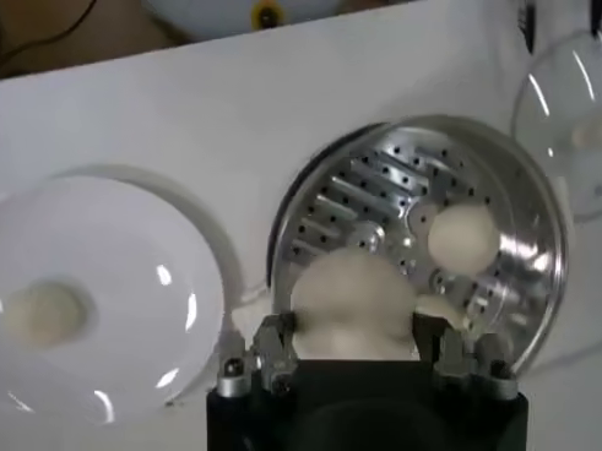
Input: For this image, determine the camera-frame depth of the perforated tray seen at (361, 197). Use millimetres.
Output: The perforated tray seen at (361, 197) sits about 415 mm away.
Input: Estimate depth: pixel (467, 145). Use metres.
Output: Depth: 0.417 m.
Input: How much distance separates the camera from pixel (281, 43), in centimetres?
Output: 53.3 cm from the camera.
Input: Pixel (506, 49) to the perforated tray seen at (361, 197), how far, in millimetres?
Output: My estimate is 367 mm.
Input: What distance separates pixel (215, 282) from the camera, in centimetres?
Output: Roughly 53.8 cm.
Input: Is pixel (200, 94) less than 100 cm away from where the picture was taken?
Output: yes
